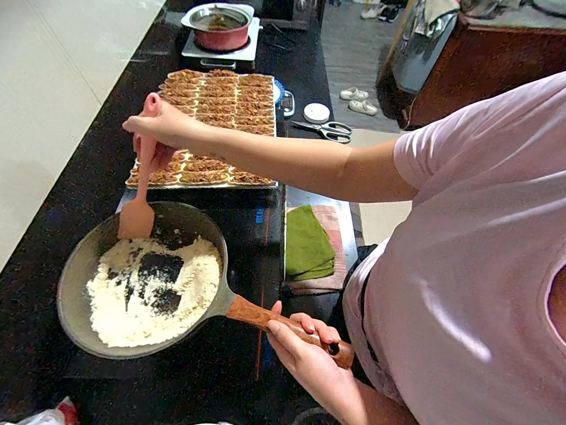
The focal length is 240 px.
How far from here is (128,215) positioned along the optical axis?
41.3 centimetres

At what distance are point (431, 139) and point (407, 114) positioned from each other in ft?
6.938

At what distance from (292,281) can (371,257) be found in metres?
0.180

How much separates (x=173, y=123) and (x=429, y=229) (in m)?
0.347

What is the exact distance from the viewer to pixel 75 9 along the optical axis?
89.6 cm

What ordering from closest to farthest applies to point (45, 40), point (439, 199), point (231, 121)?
point (439, 199), point (231, 121), point (45, 40)

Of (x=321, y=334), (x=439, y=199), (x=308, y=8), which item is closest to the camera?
(x=439, y=199)

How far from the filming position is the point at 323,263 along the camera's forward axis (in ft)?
1.878

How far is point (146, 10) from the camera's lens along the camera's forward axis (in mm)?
973

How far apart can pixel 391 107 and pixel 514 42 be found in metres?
0.825

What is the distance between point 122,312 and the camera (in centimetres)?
39.2

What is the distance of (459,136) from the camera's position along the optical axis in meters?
0.230

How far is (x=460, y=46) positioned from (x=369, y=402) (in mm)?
2187

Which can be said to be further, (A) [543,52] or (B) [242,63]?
(A) [543,52]

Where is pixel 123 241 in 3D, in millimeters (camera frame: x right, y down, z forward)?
(-297, 54, 450)

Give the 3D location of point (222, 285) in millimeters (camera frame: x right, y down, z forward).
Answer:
(-94, 114, 377)

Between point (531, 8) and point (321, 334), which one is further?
point (531, 8)

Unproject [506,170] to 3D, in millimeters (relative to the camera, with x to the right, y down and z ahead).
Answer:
(180, -33, 194)

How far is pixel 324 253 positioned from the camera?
22.95 inches

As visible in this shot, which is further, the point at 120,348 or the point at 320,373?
the point at 120,348

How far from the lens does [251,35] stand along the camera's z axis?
103.6cm

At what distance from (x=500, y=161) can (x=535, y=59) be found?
2282 mm

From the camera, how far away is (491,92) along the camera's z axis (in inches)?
72.12
